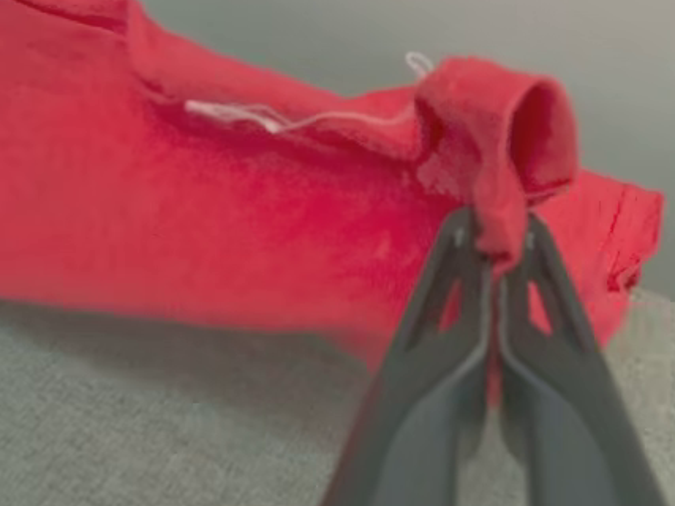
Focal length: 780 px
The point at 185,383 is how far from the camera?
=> Around 22.9 cm.
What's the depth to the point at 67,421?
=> Around 22.3 cm.
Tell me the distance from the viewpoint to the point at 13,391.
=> Around 22.9 cm.
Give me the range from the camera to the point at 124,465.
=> Around 21.5 cm.
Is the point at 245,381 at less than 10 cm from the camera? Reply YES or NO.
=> NO.
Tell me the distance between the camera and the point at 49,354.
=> Around 23.5 cm.
